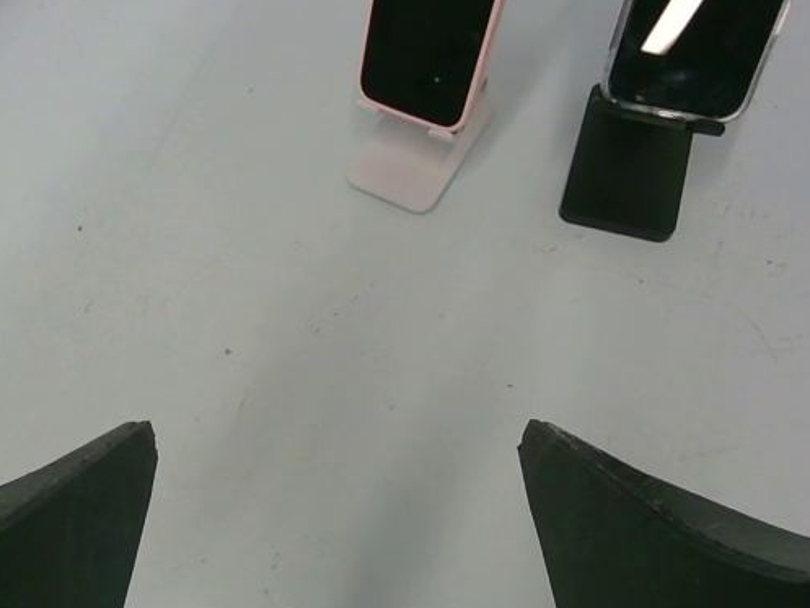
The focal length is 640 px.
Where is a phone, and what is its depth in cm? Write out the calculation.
Pixel: (698, 28)
Endpoints: (623, 13), (767, 52)
Apparent size = sqrt((767 - 623)^2 + (52 - 13)^2) = 149 px
Physical size: about 7.4 cm
Distance from the camera = focal length * physical size / apparent size = 640 * 7.4 / 149 = 31.8 cm
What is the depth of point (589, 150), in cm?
41.7
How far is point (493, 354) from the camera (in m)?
0.377
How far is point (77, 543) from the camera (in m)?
0.107
